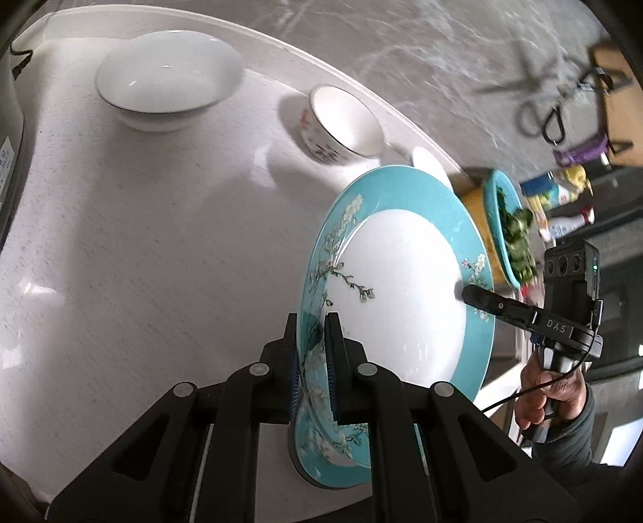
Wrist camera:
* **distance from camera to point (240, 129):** 10.6 inches.
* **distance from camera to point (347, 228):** 5.6 inches.
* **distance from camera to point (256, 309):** 9.2 inches.
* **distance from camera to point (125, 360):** 6.1 inches.
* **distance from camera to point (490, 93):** 11.2 inches.
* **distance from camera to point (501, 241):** 16.4 inches.
